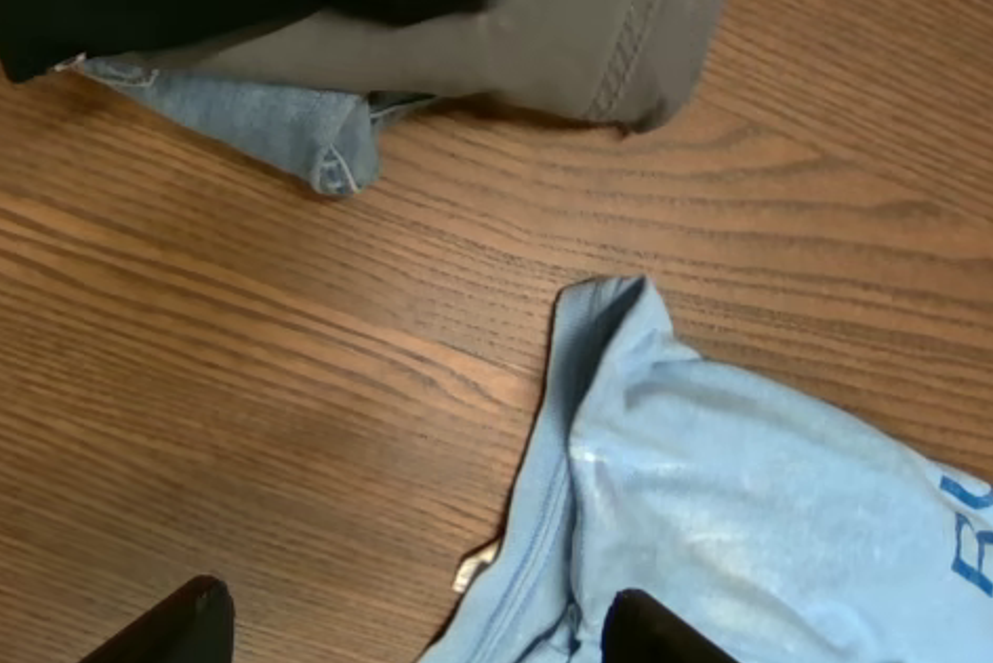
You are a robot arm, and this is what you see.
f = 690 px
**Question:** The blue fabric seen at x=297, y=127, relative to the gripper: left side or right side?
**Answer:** Left.

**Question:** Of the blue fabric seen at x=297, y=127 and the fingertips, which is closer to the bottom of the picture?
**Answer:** The fingertips.

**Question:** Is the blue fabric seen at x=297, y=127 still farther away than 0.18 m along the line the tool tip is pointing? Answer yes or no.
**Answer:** No.

